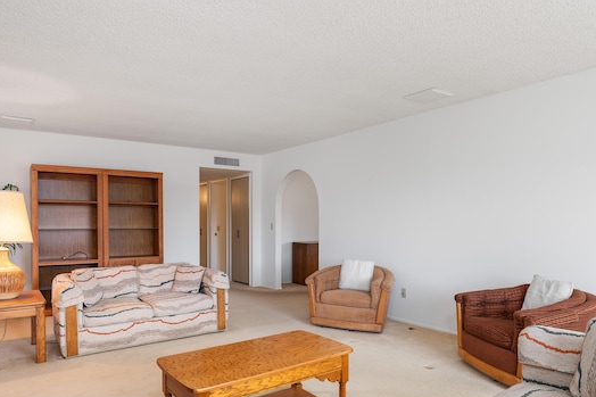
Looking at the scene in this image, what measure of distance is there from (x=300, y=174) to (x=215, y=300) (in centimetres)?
386

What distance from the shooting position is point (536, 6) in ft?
8.28

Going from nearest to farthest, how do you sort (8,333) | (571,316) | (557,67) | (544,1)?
(544,1) < (571,316) < (557,67) < (8,333)

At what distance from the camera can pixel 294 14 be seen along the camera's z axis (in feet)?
8.31

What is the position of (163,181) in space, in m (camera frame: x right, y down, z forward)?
(-2.10, -0.26, 6.58)

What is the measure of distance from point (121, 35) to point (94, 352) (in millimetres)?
2822

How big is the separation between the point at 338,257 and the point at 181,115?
2.86 metres

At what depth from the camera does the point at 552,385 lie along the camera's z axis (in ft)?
6.72

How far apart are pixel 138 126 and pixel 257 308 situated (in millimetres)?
2900

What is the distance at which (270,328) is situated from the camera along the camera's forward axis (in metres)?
4.80

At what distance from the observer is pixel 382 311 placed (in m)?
4.57

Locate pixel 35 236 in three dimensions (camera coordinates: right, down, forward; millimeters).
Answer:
(-3250, 466, 5157)

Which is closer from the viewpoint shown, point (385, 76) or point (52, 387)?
point (52, 387)

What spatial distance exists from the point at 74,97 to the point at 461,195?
159 inches

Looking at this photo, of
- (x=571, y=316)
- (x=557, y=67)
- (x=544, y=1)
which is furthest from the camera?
(x=557, y=67)

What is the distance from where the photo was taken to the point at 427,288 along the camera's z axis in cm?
486

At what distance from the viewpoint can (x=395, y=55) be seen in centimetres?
319

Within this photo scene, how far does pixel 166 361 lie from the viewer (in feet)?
8.12

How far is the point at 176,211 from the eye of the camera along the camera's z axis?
677cm

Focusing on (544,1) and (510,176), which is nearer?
(544,1)

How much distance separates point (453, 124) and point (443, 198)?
0.80m

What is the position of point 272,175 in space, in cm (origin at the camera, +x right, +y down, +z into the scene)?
(-45, -39, 746)
